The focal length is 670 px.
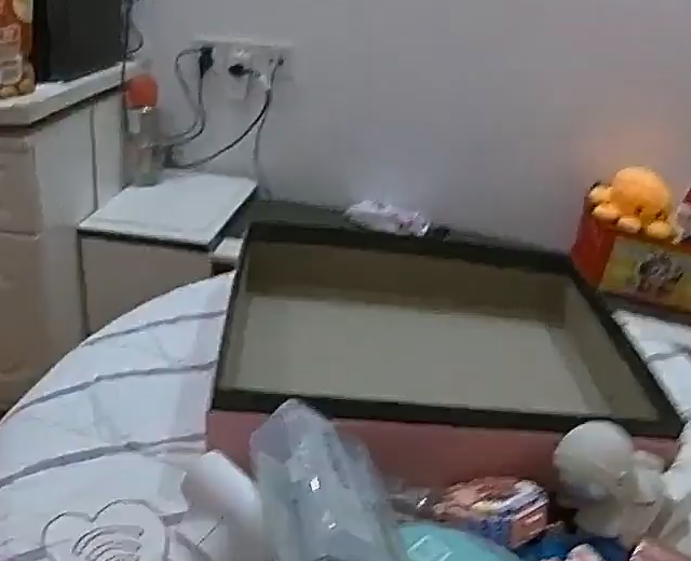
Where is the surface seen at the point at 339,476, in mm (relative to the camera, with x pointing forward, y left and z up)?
(327, 2, -98)

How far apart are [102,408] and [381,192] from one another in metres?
1.242

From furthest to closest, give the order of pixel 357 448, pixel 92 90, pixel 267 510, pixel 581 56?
pixel 581 56, pixel 92 90, pixel 357 448, pixel 267 510

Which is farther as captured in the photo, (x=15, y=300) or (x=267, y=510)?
(x=15, y=300)

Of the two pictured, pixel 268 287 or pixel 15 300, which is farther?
pixel 15 300

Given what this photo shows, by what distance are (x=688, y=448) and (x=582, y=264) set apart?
3.484 feet

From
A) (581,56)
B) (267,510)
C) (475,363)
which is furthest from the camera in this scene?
(581,56)

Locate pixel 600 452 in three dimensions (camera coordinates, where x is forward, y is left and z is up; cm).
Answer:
(35.3, -14.9, -9.3)

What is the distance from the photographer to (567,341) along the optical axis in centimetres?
59.5

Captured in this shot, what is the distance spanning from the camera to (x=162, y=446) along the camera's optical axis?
42.3 centimetres

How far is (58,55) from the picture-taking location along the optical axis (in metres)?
1.272

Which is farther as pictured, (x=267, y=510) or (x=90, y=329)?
(x=90, y=329)

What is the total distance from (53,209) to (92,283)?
0.219 m

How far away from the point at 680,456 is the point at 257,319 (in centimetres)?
37.1

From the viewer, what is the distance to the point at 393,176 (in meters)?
1.618

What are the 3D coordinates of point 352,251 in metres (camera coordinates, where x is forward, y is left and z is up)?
(0.614, -0.007, 0.027)

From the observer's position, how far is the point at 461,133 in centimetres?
156.7

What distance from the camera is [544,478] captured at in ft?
1.264

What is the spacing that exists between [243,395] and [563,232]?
1389mm

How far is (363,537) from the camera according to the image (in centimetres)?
29.3

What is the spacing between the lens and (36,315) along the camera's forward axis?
4.038 ft

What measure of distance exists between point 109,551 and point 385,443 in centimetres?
17.1

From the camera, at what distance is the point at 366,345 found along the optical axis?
0.535m
